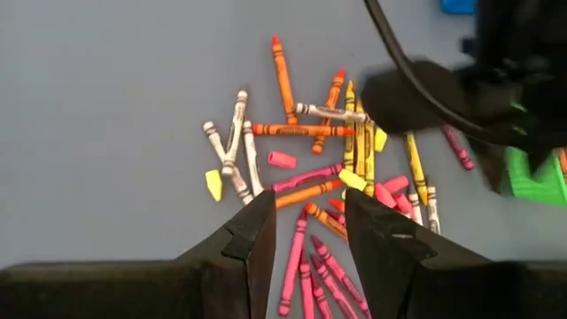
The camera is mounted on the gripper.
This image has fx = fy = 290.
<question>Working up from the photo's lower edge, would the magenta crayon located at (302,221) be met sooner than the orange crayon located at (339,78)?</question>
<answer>Yes</answer>
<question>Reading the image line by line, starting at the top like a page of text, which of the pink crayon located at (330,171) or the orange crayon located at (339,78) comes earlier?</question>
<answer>The orange crayon</answer>
